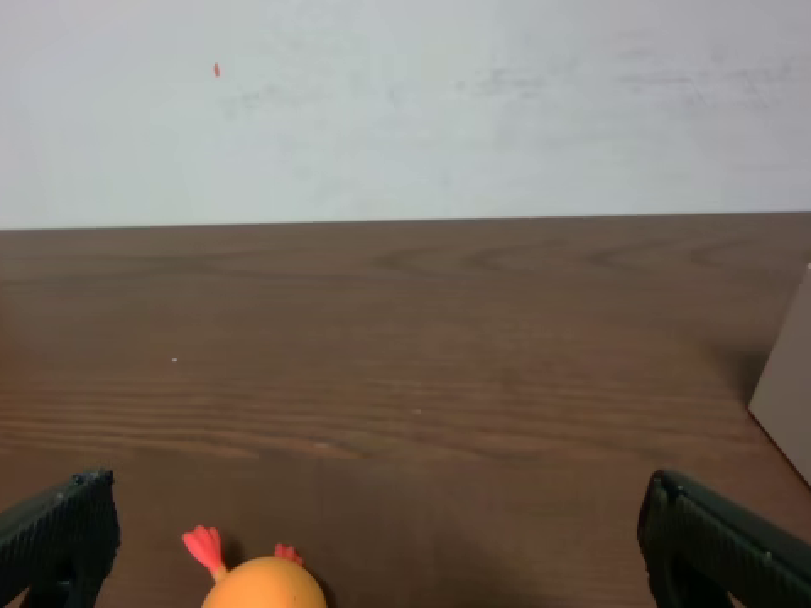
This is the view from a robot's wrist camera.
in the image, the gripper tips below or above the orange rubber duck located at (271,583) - above
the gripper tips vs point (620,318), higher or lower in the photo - lower
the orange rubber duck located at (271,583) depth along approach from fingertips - 74 mm
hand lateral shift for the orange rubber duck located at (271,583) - left by 38 mm
